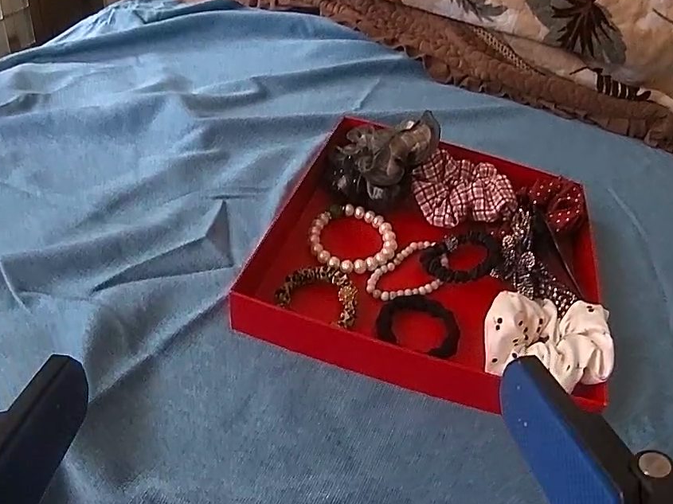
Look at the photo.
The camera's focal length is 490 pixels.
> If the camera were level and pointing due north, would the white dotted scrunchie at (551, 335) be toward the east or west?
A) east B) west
A
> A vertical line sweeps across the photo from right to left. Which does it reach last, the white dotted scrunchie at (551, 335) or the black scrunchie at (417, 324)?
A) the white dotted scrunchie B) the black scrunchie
B
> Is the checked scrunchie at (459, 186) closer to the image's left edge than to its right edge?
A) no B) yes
A
